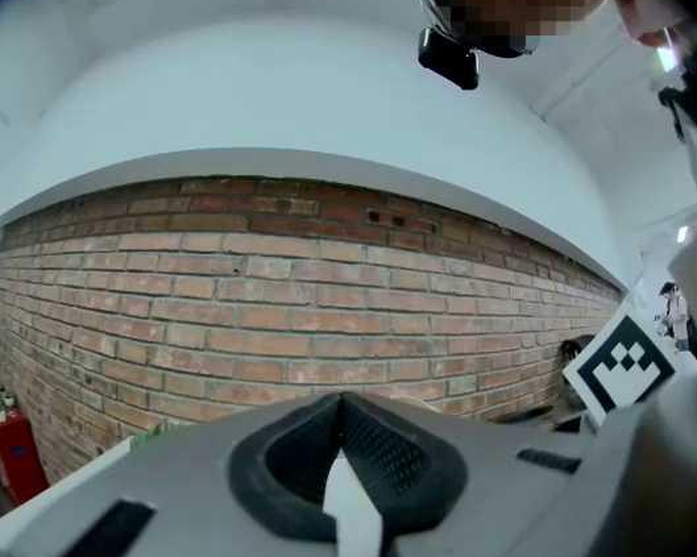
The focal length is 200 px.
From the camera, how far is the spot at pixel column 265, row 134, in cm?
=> 37.1 cm
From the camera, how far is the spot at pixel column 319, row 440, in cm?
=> 7.7 cm
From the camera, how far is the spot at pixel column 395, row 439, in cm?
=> 6.1 cm
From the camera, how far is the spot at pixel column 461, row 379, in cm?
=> 47.8 cm
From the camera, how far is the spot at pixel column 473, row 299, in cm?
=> 55.1 cm
